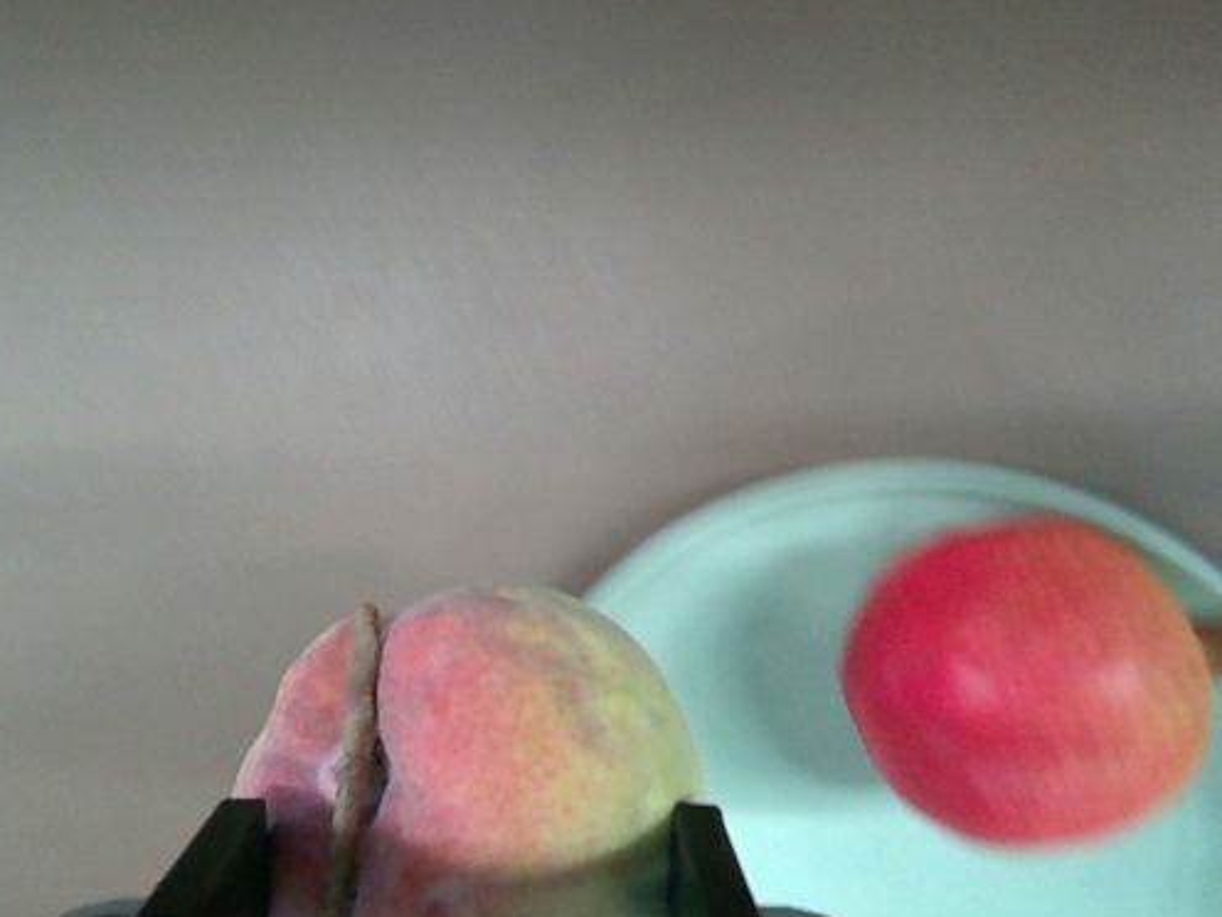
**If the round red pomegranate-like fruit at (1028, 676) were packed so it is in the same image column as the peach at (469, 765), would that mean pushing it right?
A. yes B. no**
B. no

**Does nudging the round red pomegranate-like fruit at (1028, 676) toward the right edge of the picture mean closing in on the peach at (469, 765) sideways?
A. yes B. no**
B. no

